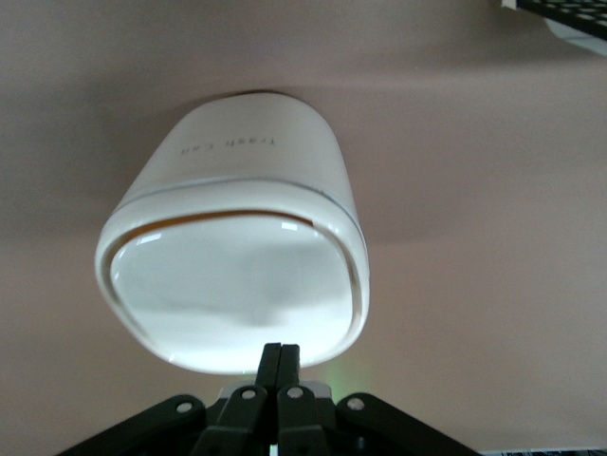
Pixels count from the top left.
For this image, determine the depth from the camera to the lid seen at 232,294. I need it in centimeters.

The camera sees the lid seen at 232,294 at a depth of 17.3 cm.

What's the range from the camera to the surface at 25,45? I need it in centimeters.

Relative to the camera, the surface at 25,45 sits at a depth of 22.9 cm.

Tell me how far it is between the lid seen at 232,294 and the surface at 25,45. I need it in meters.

A straight line from the lid seen at 232,294 to the surface at 25,45 would be 0.213 m long.

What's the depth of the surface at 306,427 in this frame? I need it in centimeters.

The range from the camera to the surface at 306,427 is 8.8 cm.

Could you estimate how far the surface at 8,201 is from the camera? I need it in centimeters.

Along the camera's viewing axis, the surface at 8,201 is 30.4 cm out.

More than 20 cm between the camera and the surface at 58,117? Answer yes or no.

yes

